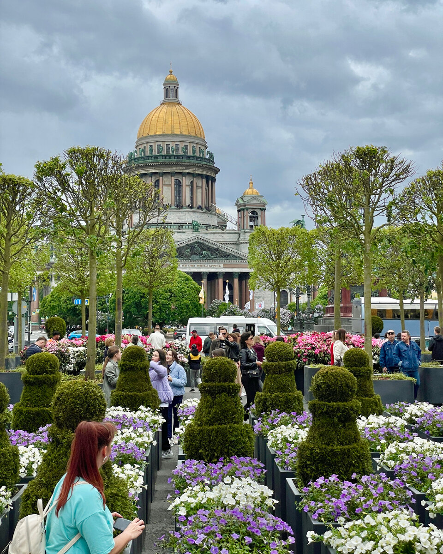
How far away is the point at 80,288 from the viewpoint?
3453cm

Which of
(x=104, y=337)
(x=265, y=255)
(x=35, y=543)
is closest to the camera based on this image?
(x=35, y=543)

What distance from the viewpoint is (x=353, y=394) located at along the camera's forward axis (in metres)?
6.40

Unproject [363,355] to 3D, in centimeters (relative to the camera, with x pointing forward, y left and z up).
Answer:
(1080, -235, -130)

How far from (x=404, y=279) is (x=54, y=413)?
30.2 m

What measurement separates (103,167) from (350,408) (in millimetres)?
14480

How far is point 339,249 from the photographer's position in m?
23.5

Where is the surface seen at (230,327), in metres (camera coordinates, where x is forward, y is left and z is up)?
(34.47, -0.50, -2.65)

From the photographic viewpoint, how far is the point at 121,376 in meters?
10.7

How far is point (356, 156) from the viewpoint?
17422 millimetres

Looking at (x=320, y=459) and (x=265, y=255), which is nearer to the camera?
(x=320, y=459)

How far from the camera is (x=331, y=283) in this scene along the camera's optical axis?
127 feet

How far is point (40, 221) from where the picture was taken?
19984mm

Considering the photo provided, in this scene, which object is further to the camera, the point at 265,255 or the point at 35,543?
the point at 265,255

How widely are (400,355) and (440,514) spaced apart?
9.05 meters

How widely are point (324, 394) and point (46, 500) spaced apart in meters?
2.80

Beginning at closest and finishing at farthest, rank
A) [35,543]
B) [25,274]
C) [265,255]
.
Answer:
[35,543] < [25,274] < [265,255]

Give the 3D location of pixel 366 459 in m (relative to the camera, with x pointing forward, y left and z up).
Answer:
(6.19, -1.38, -1.73)

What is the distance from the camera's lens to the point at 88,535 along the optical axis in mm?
3488

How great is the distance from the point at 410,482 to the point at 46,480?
3.55 meters

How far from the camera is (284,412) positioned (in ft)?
33.8

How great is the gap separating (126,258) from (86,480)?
17.4m

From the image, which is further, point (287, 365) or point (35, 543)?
point (287, 365)
